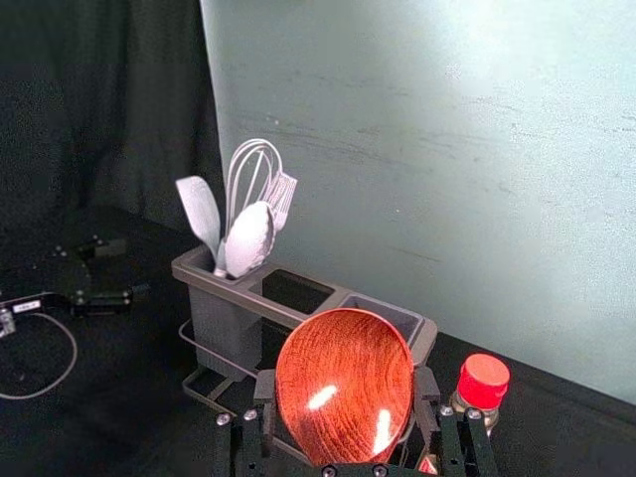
Work out which of pixel (524, 241) and pixel (570, 18) is closer to the camera. Answer: Pixel (570, 18).
which is deeper pixel (403, 18) or pixel (373, 286) Answer: Pixel (373, 286).
From where this photo was taken, how far away is pixel (533, 70)? Answer: 632 millimeters.
Which has the larger distance to the camera, pixel (367, 307) or pixel (594, 394)? Answer: Pixel (594, 394).
Please give distance of pixel (367, 307) from pixel (403, 18). Answer: 598 millimeters.
dist pixel (524, 241) to pixel (533, 70)? Answer: 303 millimeters.
